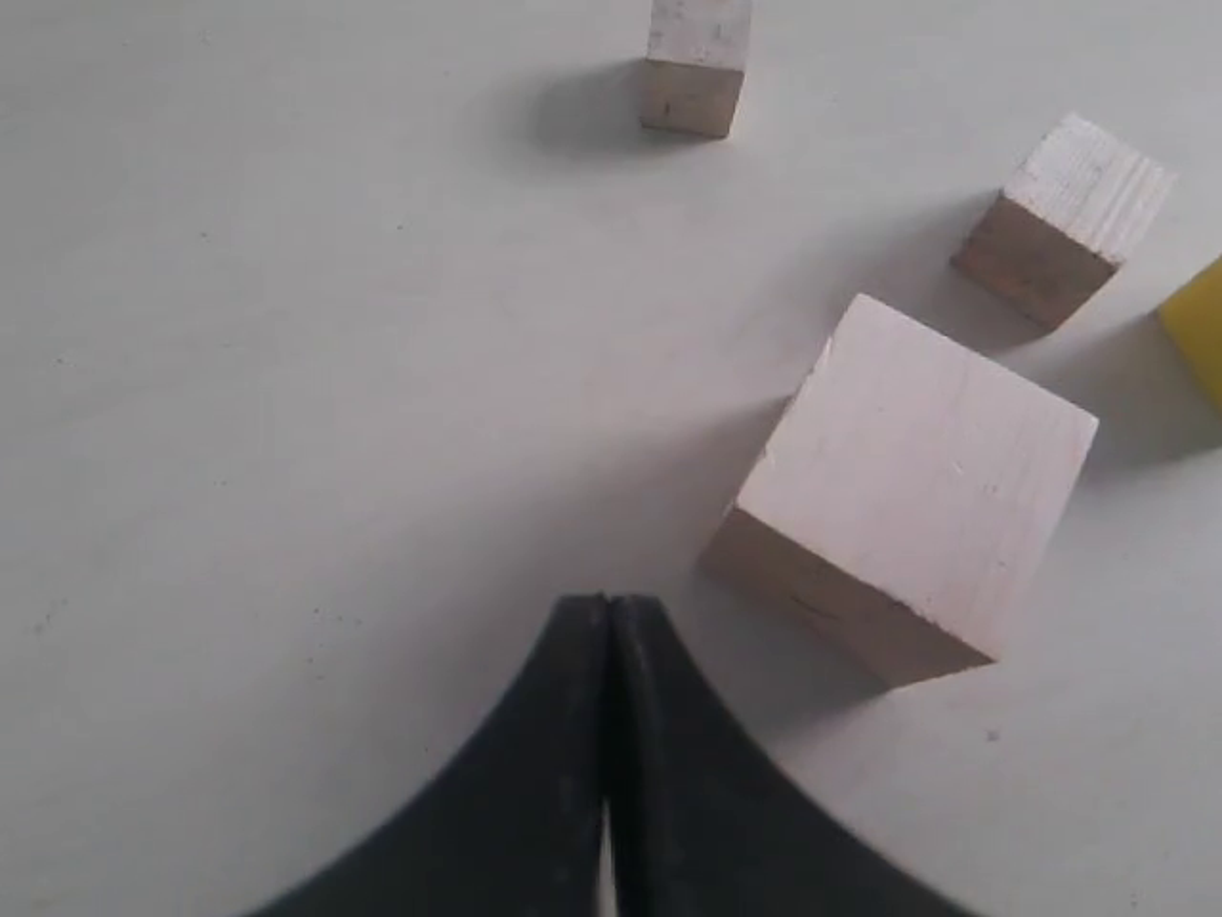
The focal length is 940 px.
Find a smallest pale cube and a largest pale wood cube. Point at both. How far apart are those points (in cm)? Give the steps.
Smallest pale cube: at (695, 62), depth ≈ 36.4 cm
Largest pale wood cube: at (902, 486), depth ≈ 25.8 cm
Offset in the image plane ≈ 16.2 cm
Depth offset = 36.4 − 25.8 = 10.6 cm
Total distance = √(offset in the image plane² + depth offset²) = √(16.2² + 10.6²) = 19.4 cm
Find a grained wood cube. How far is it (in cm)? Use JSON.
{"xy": [1060, 216], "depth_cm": 33.4}
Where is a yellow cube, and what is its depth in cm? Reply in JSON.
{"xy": [1200, 327], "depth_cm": 35.6}
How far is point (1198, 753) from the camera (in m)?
0.32
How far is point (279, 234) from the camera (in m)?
0.37
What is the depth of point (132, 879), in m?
0.29
